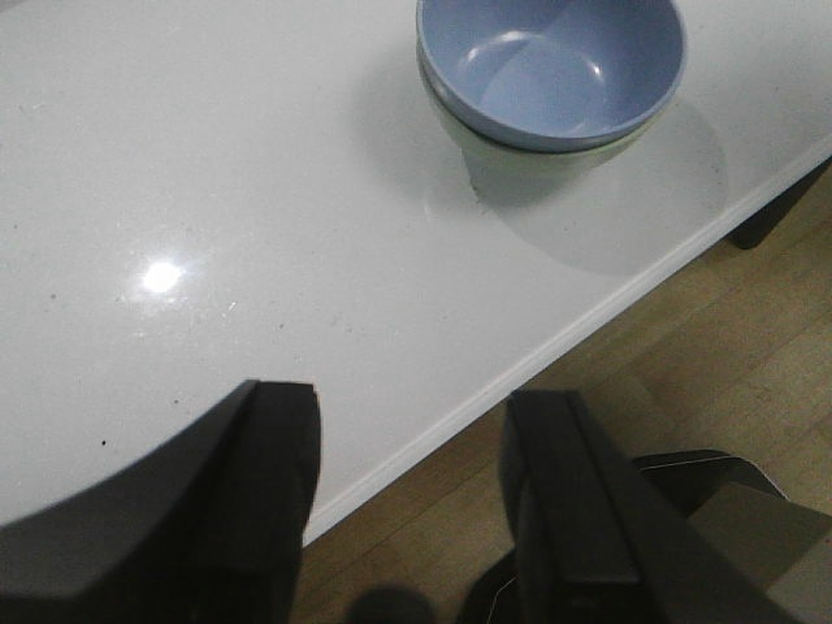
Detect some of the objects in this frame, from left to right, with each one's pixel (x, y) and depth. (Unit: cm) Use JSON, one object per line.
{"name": "light green bowl", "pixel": [484, 150], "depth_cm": 31.2}
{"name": "blue bowl", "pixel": [540, 76], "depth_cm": 36.9}
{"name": "black chair", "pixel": [601, 537], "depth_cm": 7.9}

